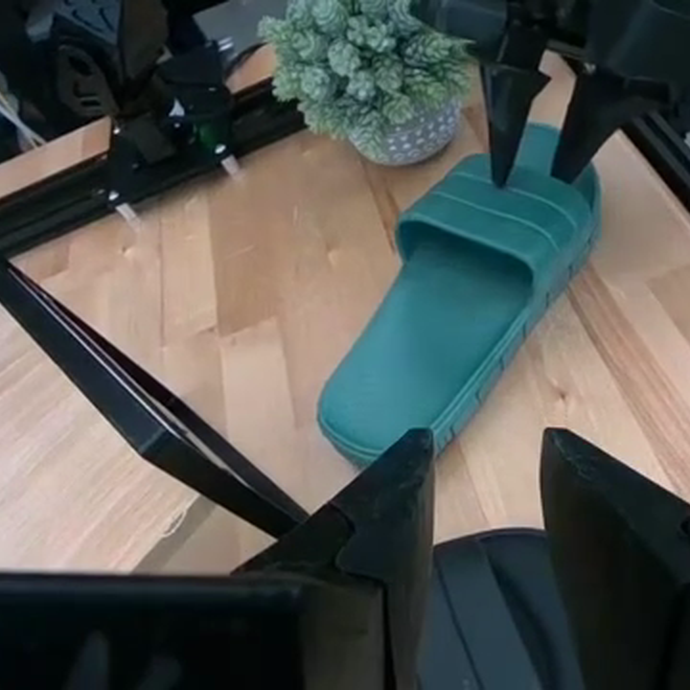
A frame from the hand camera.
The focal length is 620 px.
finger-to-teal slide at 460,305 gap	286mm
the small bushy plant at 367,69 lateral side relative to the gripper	left
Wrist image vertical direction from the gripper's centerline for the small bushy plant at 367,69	up
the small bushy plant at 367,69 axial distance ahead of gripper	363mm
